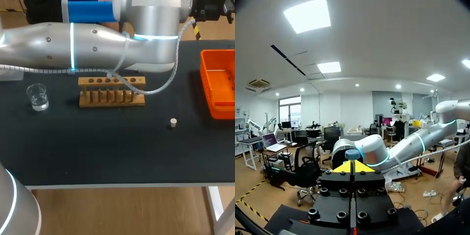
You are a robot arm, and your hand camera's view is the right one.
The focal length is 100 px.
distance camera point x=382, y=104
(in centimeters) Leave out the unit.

511.9

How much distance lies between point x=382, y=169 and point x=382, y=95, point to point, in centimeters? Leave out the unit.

516.4

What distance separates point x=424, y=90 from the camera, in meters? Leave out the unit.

4.273

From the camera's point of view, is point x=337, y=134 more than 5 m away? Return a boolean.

false

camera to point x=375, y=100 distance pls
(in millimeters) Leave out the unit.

5110

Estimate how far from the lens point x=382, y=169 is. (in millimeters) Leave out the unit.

358

